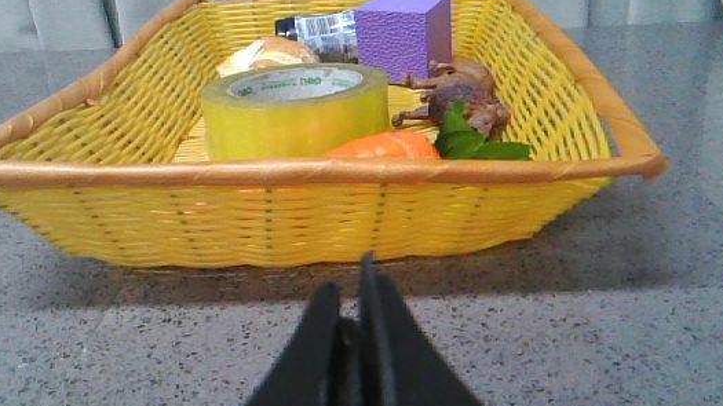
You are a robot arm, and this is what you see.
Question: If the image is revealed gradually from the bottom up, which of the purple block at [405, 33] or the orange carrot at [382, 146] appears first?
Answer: The orange carrot.

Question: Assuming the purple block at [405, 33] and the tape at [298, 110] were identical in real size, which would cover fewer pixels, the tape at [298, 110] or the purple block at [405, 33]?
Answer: The purple block.

